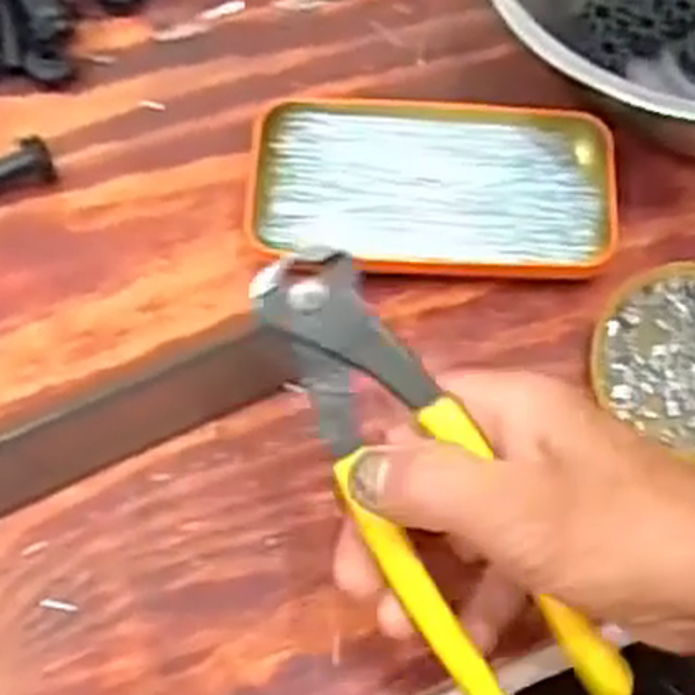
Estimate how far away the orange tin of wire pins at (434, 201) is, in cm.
46.2
